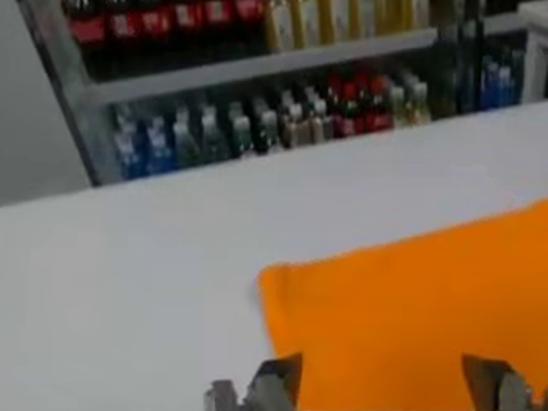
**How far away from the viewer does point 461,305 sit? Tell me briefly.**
In camera coordinates, point 461,305 has a depth of 37.6 centimeters.

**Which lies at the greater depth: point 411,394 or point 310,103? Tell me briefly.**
As for point 411,394 and point 310,103, the farther away is point 310,103.

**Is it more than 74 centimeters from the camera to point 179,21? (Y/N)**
Y

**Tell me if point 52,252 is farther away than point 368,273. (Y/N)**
Y

